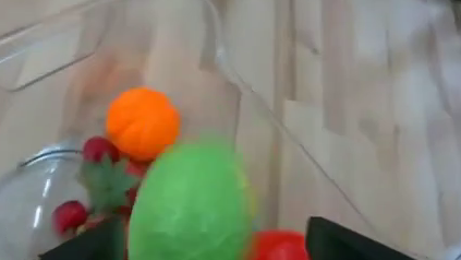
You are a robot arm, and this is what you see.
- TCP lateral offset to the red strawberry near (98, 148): Left 6.7 centimetres.
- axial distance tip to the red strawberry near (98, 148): 12.6 centimetres.
